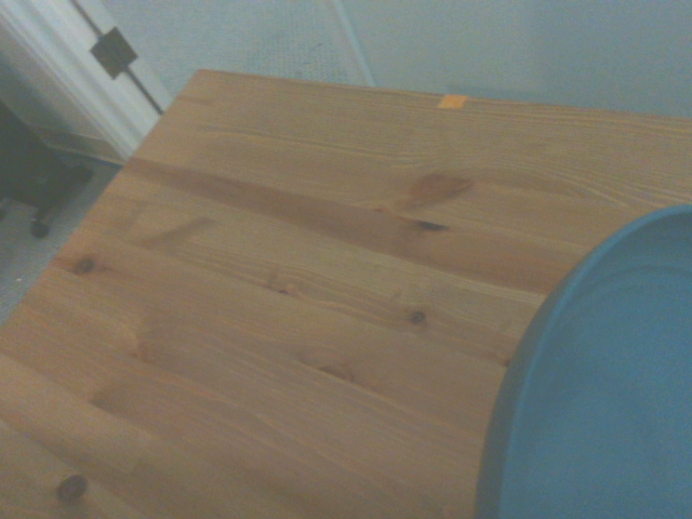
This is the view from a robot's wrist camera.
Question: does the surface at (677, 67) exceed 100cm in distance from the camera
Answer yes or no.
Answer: No.

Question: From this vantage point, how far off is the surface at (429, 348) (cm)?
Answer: 44.4cm.

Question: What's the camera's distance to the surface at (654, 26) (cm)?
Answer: 78.9cm.

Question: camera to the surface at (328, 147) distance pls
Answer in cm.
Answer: 60.0cm.

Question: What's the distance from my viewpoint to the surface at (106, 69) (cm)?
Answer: 196.6cm.

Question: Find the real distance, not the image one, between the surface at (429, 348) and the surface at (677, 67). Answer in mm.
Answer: 597mm.

